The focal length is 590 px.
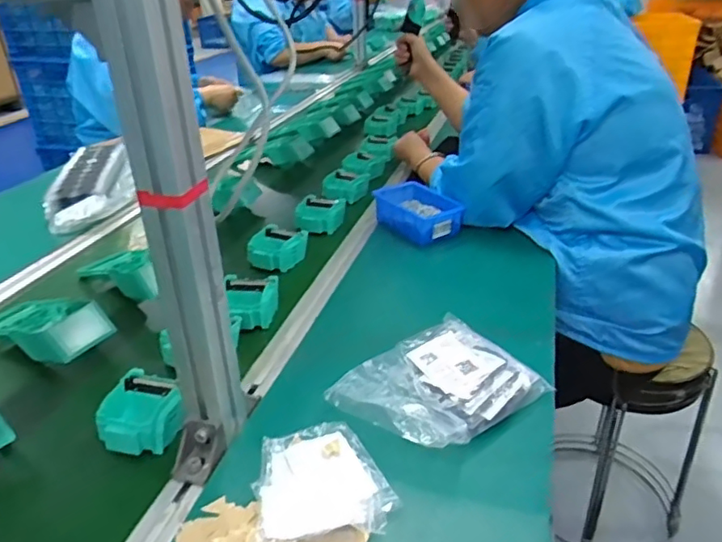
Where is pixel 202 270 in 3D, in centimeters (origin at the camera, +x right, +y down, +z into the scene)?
(-13.1, 0.0, 48.9)

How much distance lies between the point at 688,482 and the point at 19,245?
55.69 inches

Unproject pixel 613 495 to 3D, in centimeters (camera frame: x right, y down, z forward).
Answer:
(57.3, 50.9, 133.2)

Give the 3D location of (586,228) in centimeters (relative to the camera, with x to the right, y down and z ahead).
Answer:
(34.8, -6.5, 90.1)

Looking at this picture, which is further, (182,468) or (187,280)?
(182,468)

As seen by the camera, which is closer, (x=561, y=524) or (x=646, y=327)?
(x=646, y=327)

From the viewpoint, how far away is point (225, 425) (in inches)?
22.16

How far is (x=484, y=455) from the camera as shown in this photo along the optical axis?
566 millimetres

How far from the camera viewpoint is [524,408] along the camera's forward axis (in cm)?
61.7

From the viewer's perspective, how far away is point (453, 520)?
0.51 metres

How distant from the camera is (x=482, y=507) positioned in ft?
1.73

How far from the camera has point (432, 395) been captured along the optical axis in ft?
1.93

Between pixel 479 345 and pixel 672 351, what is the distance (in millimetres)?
478

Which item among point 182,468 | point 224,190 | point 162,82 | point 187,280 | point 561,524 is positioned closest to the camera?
point 162,82

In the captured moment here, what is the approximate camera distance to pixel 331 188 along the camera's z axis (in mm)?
1110

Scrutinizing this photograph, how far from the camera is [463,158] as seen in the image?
95.1 cm

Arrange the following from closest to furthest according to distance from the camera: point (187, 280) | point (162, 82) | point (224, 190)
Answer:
1. point (162, 82)
2. point (187, 280)
3. point (224, 190)

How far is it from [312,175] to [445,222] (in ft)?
1.54

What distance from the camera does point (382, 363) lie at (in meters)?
0.64

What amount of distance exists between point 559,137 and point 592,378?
43.4cm

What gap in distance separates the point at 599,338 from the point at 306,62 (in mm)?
1669

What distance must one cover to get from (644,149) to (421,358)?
19.26 inches

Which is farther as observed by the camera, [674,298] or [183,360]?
[674,298]
